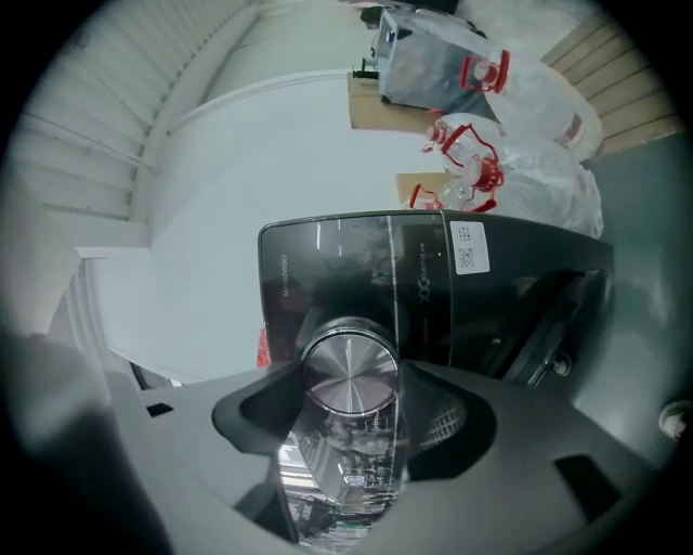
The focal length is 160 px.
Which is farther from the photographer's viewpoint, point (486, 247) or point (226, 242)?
point (226, 242)

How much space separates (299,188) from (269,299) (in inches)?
37.46

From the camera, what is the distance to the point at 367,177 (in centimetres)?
85.5

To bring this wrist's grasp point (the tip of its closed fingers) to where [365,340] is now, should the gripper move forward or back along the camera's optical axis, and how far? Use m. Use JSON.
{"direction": "back", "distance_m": 0.019}

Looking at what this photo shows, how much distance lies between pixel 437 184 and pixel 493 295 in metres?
1.005

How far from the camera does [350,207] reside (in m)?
0.870

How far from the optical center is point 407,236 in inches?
4.21

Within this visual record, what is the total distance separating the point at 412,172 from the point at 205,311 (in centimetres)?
160.4

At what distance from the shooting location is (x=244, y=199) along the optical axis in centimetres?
85.1

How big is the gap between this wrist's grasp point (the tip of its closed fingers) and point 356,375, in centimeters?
2.1

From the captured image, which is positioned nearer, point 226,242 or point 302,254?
point 302,254

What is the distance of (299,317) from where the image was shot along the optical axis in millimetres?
111

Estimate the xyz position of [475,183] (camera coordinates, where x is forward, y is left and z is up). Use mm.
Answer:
(270, -270, 208)

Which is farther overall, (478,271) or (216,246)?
(216,246)

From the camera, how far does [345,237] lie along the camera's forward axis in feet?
0.359

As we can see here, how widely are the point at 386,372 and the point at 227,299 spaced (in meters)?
1.138

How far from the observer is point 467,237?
10.6 centimetres

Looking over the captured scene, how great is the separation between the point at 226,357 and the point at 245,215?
967 mm

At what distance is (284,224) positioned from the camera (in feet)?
0.368

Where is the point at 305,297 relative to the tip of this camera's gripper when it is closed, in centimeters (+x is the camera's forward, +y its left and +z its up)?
(0.4, 2.3, 4.2)

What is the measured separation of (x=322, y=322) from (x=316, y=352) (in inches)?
0.98

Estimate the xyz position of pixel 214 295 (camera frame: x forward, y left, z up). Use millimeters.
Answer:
(898, 877, -93)

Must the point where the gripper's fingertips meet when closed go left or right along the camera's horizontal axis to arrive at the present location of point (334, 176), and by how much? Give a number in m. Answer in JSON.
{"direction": "left", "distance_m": 0.082}

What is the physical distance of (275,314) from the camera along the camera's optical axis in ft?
0.368

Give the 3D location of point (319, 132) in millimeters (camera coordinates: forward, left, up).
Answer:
(824, 186, 937)
